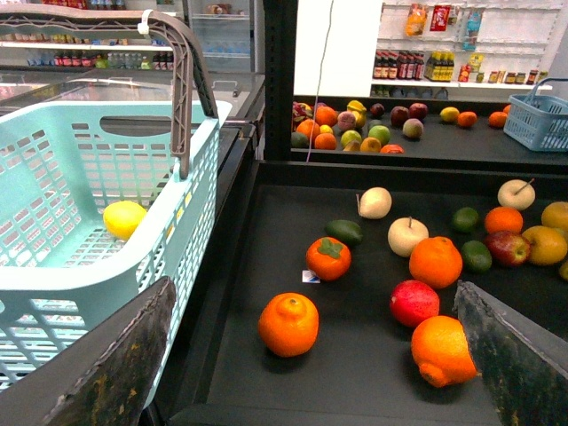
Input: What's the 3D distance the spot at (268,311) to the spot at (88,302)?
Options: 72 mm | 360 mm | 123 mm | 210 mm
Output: 360 mm
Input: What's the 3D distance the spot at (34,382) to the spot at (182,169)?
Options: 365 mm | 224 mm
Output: 224 mm
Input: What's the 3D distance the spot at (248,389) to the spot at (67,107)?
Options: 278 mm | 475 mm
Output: 475 mm
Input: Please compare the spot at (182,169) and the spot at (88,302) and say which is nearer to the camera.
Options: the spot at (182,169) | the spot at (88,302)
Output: the spot at (88,302)
